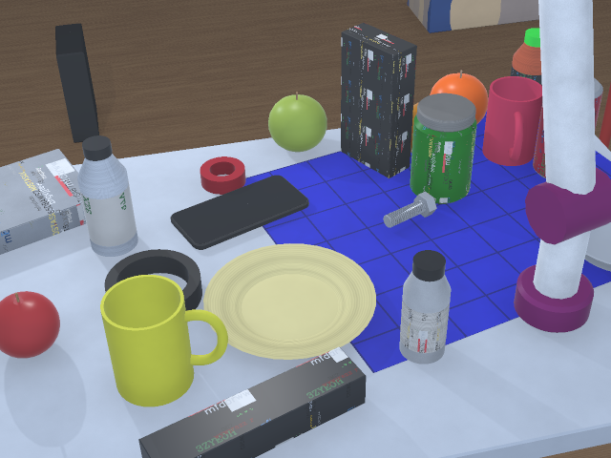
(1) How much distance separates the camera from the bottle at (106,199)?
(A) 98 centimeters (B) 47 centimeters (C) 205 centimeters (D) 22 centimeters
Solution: A
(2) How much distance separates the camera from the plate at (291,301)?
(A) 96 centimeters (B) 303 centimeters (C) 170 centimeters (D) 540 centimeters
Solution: A
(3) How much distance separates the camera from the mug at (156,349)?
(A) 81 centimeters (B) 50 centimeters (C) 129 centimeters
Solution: A
